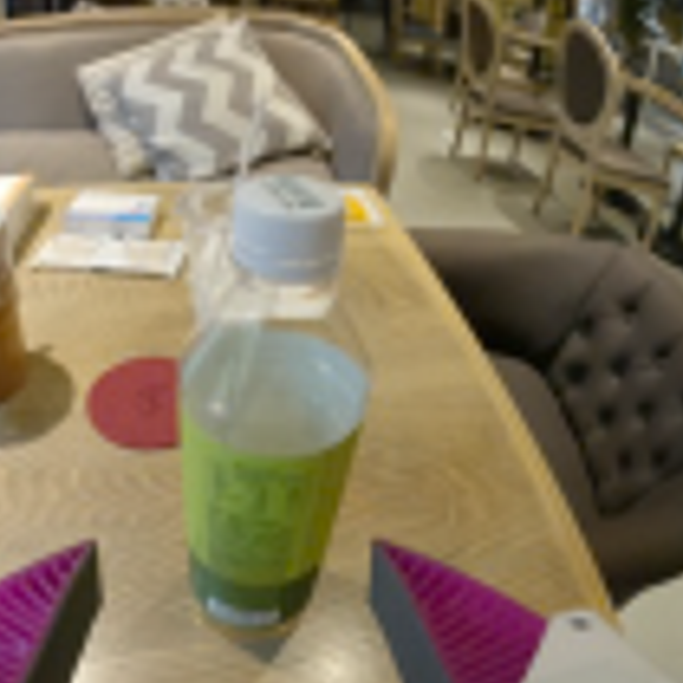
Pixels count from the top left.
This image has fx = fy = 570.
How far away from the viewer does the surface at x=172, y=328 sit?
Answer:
17.4 inches
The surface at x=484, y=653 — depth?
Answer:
3.7 inches
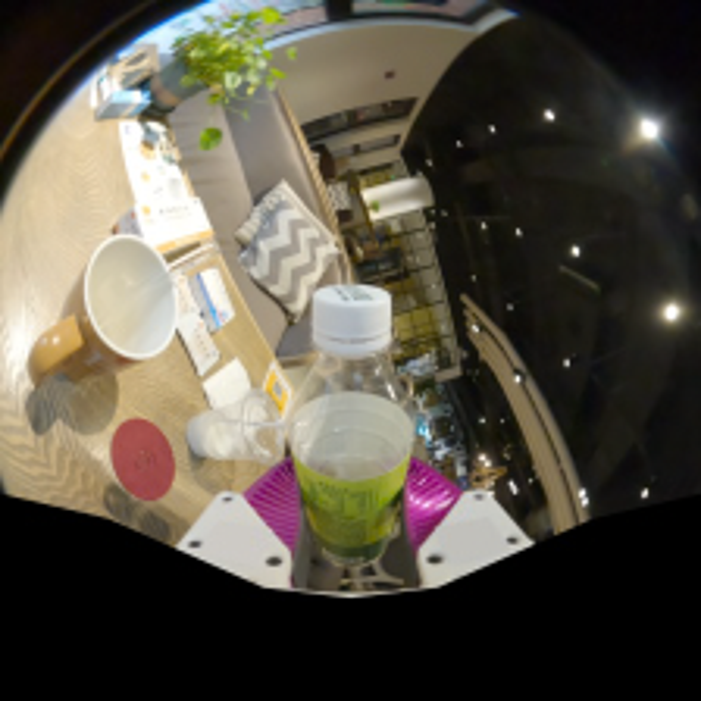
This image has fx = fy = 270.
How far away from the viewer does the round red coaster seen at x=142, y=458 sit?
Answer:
8.0 inches
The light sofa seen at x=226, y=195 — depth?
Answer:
35.8 inches
